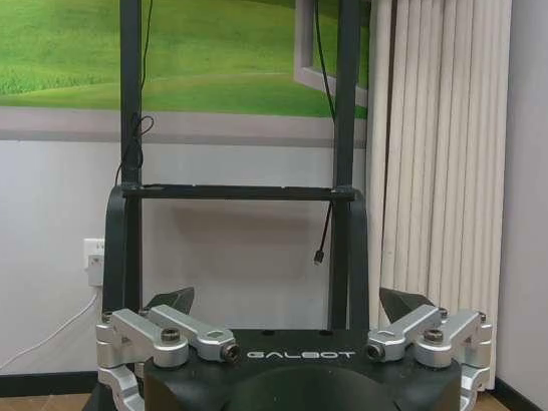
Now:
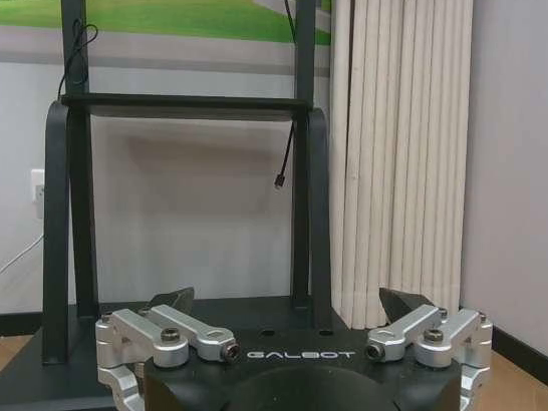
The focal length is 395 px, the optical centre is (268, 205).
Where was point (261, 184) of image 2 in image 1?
[300, 255]
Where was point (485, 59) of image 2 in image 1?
[521, 137]
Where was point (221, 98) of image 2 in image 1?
[269, 191]
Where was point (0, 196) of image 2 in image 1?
[56, 264]
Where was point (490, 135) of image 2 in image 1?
[526, 212]
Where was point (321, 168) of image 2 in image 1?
[362, 253]
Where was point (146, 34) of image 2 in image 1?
[194, 113]
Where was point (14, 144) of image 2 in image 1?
[71, 216]
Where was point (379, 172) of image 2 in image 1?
[416, 246]
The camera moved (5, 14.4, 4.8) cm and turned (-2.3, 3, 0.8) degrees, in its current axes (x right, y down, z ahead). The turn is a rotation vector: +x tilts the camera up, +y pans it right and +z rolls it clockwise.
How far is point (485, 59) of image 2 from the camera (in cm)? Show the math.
Same point in image 1: (521, 137)
Lens distortion: small
With the camera's turn undone = (521, 137) rotated by (2.3, -3, -0.8) degrees = (494, 120)
Disparity in y = 120 − 59 = 61 px
Pixels from centre = 120 − 205 = -85 px
Depth = (focal length × move down − pixels from centre × move ahead) / disparity = (395 × 14.4 − (-85) × 4.8) / 61 = (5688 − (-408)) / 61 = 6096 / 61 = 99.9 cm
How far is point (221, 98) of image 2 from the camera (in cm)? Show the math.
Same point in image 1: (269, 191)
Lens distortion: small
With the camera's turn undone = (269, 191) rotated by (2.3, -3, -0.8) degrees = (248, 175)
Disparity in y = 175 − 98 = 77 px
Pixels from centre = 175 − 205 = -30 px
Depth = (focal length × move down − pixels from centre × move ahead) / disparity = (395 × 14.4 − (-30) × 4.8) / 77 = (5688 − (-144)) / 77 = 5832 / 77 = 75.7 cm
